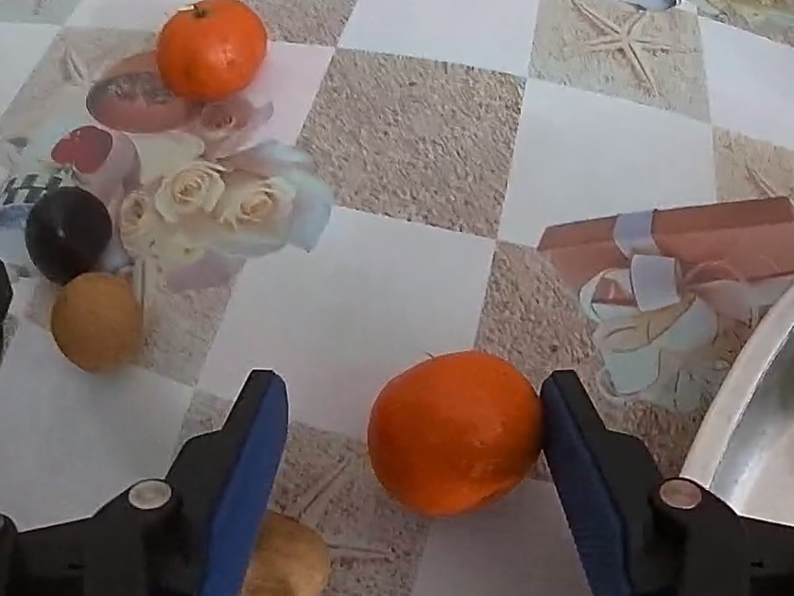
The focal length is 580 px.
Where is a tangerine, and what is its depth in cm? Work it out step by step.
Pixel: (455, 428)
Edge pixels: (375, 472), (534, 392)
Size in the image = √((534 − 375)² + (472 − 392)²) = 178 px
Physical size ≈ 3.4 cm
Distance from the camera = focal length × physical size ÷ size in the image = 580 × 3.4 ÷ 178 = 11.1 cm
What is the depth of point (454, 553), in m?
0.117
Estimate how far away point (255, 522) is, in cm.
8.4
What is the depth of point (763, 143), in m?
0.170
